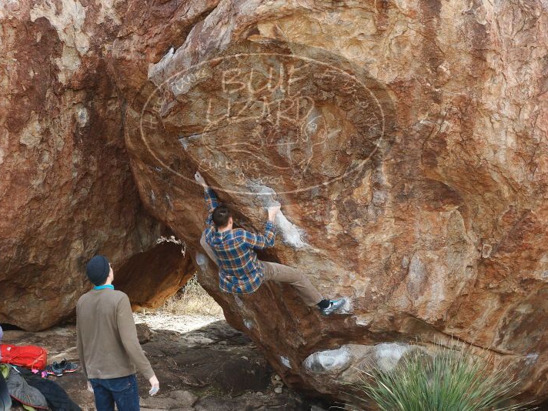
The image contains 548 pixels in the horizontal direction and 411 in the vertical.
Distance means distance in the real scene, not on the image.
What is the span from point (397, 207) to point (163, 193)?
7.45 feet

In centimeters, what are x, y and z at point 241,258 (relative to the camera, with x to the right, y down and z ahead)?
(-24, 40, 492)

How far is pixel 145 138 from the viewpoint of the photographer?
5.94m

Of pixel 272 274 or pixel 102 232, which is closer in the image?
pixel 272 274

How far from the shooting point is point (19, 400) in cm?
521

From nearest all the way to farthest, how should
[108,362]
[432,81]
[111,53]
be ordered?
[108,362] < [432,81] < [111,53]

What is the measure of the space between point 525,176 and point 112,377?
323 cm

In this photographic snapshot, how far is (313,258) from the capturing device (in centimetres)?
529

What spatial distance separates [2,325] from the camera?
7.18 metres

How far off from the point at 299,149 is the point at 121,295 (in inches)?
73.1

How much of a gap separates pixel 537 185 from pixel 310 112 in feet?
5.75

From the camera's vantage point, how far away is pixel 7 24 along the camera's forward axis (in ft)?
19.9

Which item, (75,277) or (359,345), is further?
(75,277)

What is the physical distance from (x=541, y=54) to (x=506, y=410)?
280 cm

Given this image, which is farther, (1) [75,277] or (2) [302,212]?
(1) [75,277]

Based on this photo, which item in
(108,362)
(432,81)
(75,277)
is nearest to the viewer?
(108,362)

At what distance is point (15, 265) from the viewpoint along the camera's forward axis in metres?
6.55

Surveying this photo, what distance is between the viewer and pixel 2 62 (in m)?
6.05

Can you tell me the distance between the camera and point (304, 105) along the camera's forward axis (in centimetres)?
496

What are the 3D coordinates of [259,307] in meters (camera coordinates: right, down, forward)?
(-0.13, 0.94, 6.13)

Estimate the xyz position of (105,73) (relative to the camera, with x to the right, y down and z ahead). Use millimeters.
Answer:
(-1681, -1320, 6606)

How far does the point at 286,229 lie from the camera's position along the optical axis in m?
5.22

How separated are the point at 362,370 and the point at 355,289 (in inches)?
29.1
